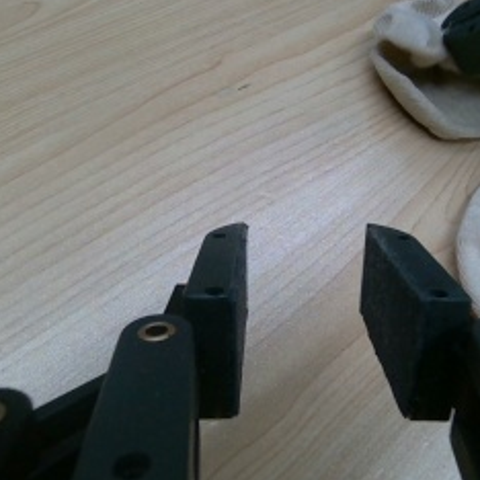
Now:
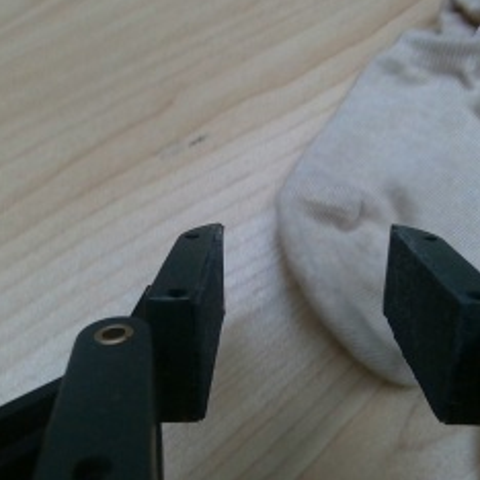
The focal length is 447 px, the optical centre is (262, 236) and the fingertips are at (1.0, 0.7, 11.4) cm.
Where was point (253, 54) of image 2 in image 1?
[277, 33]
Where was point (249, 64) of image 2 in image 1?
[274, 39]
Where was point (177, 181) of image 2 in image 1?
[232, 111]
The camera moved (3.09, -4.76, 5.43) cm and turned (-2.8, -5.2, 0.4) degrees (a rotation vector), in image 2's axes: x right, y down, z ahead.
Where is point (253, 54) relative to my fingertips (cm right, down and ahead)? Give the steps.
Match in image 1: (277, 33)
Lens distortion: small
Corrected for the turn = (277, 33) rotated by (2.8, 5.2, -0.4) degrees = (317, 4)
Parallax in x = 317 − 253 = 64 px
Pixels from centre = 317 − 262 = 55 px
Depth = (focal length × move right − pixels from centre × move ahead) ÷ parallax = (447 × 3.09 − 55 × 5.43) ÷ 64 = (1381.23 − 298.65) ÷ 64 = 1082.58 ÷ 64 = 16.9 cm
Right of the camera = (x − centre x) × depth ÷ focal length = (253 − 262) × 16.9 ÷ 447 = -0.3 cm
Down from the camera = (y − centre y) × depth ÷ focal length = (54 − 236) × 16.9 ÷ 447 = -6.9 cm
From the fingertips = (right, down, depth) − fingertips = (-0.3, -6.9, 16.9) − (1.0, 0.7, 11.4) = (-1.3, -7.6, 5.5) cm
Would the fingertips close on that exact spot? no
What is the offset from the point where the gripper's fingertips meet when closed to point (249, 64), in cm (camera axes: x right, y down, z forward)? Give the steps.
Match in image 1: (274, 39)
Lens distortion: small
Corrected for the turn = (274, 39) rotated by (2.8, 5.2, -0.4) degrees = (314, 11)
Parallax in x = 314 − 249 = 65 px
Pixels from centre = 314 − 262 = 52 px
Depth = (focal length × move right − pixels from centre × move ahead) ÷ parallax = (447 × 3.09 − 52 × 5.43) ÷ 65 = (1381.23 − 282.36) ÷ 65 = 1098.87 ÷ 65 = 16.9 cm
Right of the camera = (x − centre x) × depth ÷ focal length = (249 − 262) × 16.9 ÷ 447 = -0.5 cm
Down from the camera = (y − centre y) × depth ÷ focal length = (64 − 236) × 16.9 ÷ 447 = -6.5 cm
From the fingertips = (right, down, depth) − fingertips = (-0.5, -6.5, 16.9) − (1.0, 0.7, 11.4) = (-1.5, -7.2, 5.5) cm
Would the fingertips close on that exact spot? no
